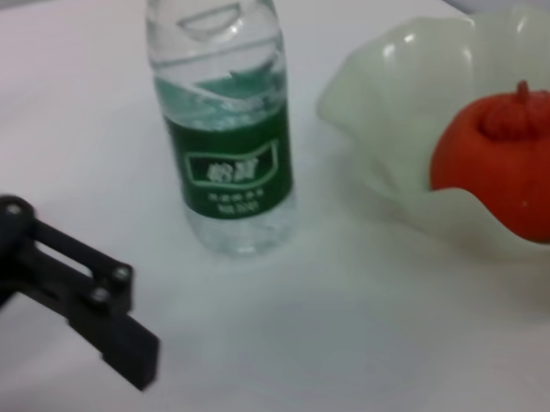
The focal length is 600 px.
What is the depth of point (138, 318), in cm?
28.9
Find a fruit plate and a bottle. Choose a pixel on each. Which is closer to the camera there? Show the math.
Fruit plate: pixel (381, 123), depth ≈ 36.1 cm
Bottle: pixel (227, 142), depth ≈ 26.6 cm
Depths: 26.6 < 36.1
Closer to the camera: bottle
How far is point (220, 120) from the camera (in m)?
0.259
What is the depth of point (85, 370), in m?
0.268
